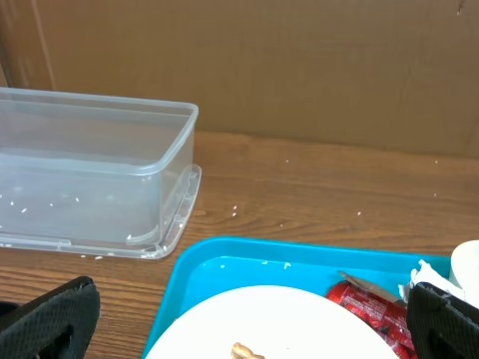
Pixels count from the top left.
Query: How far is the red wrapper at pixel (383, 314) laterally from where the fingertips are?
1) left 4.3 inches 2) right 4.3 inches
Result: 2)
Query: Do you know how far the fingertips are from the tray at pixel (228, 263)?
1) 9.5 inches 2) 15.0 inches
Result: 1)
Query: What's the sideways correction so the jaws line up with the white plate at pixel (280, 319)?
1) right 0.9 inches 2) left 0.9 inches
Result: 1)
Query: Estimate how much forward motion is left before the fingertips draw level with the white plate.
1) 2.6 inches 2) 7.8 inches 3) 4.5 inches 4) 13.6 inches
Result: 3)
